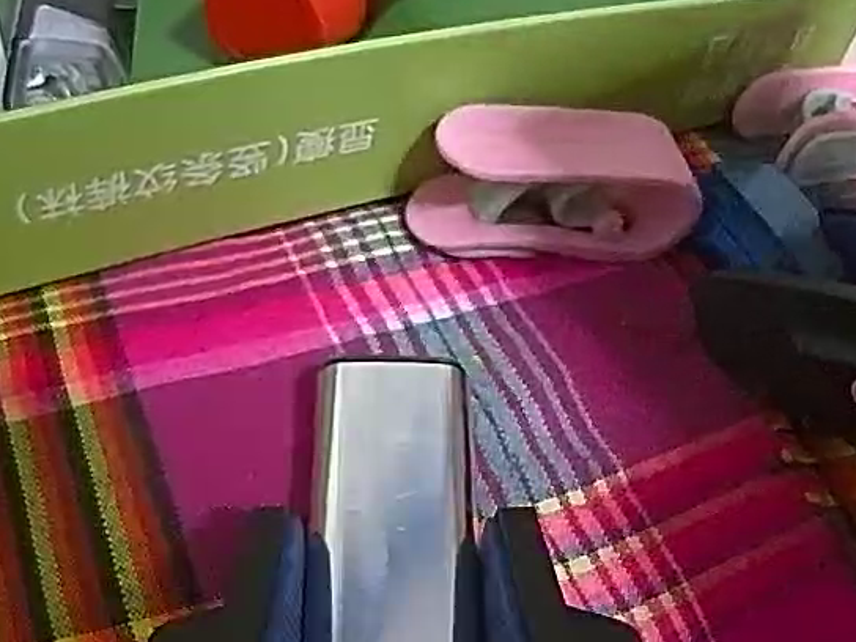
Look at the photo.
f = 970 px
Along its longest axis, the pink clip near (606, 167) measures 1.8 inches.
Looking through the camera, the silver bar near (397, 594) is about 4.5 inches away.
The pink clip near (606, 167) has a width of 1.0 inches.
Measured in 3D, the distance from the silver bar near (397, 594) to the pink clip near (606, 167) is 3.1 inches.
